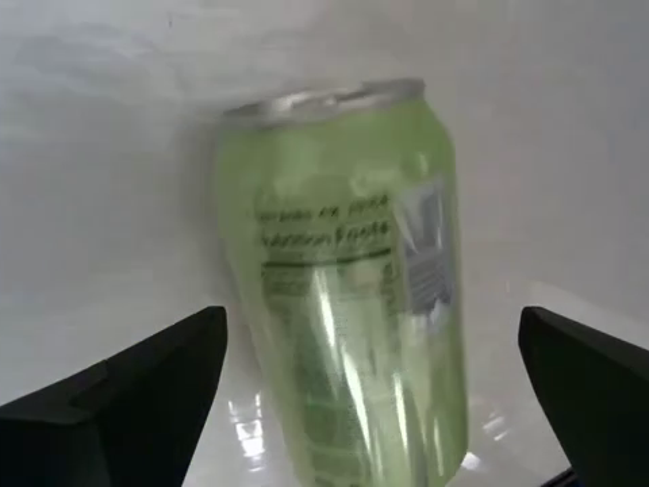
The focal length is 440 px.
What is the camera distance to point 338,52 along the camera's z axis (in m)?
0.146

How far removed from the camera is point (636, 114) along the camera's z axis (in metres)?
0.230

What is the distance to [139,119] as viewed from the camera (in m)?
0.125

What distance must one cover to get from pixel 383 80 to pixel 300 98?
3.3cm

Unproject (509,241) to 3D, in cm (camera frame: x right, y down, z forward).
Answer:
(9.1, -0.1, 21.5)

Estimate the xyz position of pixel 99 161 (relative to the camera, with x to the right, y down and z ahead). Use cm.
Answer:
(-6.3, -2.3, 12.4)

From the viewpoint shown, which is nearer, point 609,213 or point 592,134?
point 592,134

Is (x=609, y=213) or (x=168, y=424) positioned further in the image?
(x=609, y=213)

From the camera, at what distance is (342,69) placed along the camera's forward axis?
148 mm

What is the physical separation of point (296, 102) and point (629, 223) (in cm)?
22.8

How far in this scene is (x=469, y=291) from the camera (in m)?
0.213

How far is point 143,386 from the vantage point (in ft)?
0.226

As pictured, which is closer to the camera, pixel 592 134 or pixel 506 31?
pixel 506 31

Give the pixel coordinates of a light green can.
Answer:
(346,272)

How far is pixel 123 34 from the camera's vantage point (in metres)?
0.117

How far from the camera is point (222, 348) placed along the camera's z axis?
0.103 metres

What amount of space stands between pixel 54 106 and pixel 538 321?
0.131 meters

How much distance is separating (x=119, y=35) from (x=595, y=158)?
22.5 cm
